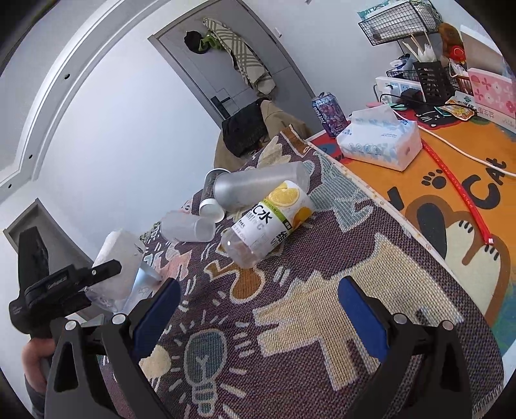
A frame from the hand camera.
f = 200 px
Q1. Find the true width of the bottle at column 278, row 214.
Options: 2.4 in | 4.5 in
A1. 2.4 in

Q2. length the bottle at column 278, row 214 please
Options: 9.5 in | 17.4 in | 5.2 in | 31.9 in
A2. 5.2 in

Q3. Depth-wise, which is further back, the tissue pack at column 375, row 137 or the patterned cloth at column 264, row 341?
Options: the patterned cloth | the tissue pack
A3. the tissue pack

